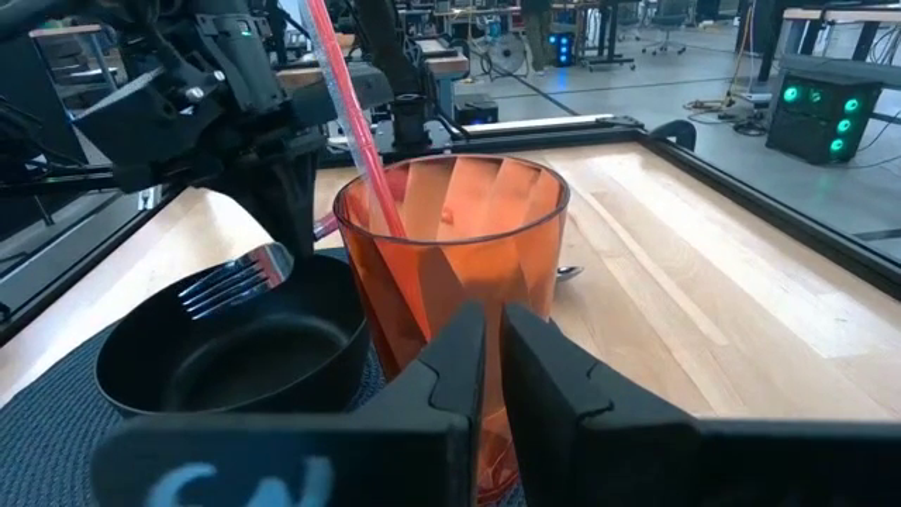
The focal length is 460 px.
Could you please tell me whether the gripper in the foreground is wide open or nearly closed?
Nearly closed
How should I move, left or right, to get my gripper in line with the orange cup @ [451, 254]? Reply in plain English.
Left!
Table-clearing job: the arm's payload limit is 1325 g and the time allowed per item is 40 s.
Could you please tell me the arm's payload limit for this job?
1325 g
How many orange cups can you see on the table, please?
One
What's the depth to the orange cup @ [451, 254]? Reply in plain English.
It's 5 inches away.
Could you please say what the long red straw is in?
The long red straw is in the see-through orange tumbler.
